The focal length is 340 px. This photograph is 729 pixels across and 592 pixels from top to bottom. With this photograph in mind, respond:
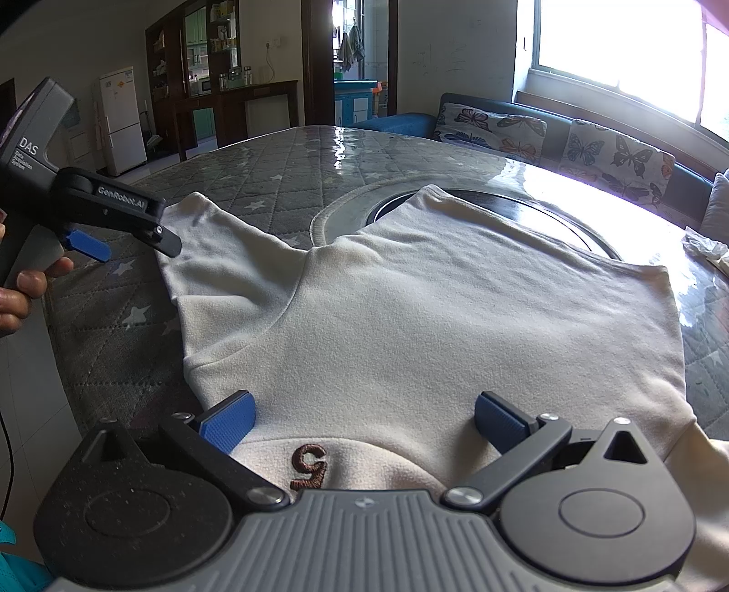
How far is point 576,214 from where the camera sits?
359mm

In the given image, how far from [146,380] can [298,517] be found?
0.163 m

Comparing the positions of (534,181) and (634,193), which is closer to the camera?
(534,181)

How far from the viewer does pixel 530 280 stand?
0.239m

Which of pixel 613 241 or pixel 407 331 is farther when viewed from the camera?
pixel 613 241

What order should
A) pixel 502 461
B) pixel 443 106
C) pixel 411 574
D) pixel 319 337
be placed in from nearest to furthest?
1. pixel 411 574
2. pixel 502 461
3. pixel 319 337
4. pixel 443 106

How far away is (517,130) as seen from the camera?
56.94 inches

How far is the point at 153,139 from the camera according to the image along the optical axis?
10.714ft

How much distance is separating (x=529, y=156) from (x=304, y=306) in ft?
5.791

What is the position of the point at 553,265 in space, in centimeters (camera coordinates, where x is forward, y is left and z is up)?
(25.8, -16.3, 4.3)

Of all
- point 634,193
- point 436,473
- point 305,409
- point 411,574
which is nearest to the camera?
point 411,574

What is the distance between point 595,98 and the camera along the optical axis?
1.561 m

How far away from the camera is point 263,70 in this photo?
2252mm

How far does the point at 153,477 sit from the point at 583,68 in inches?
115.49

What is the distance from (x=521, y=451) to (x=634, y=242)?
0.399m

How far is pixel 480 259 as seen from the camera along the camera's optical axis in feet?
0.850

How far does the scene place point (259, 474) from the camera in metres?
0.116

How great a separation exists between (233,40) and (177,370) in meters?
3.702

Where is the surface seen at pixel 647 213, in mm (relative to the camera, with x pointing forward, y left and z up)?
(408, -485, 174)

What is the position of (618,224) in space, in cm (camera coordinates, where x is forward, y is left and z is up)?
(35.0, -34.4, 12.3)

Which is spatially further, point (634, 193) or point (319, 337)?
point (634, 193)

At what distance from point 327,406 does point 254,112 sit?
3.161 metres

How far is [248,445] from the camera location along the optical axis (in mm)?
123
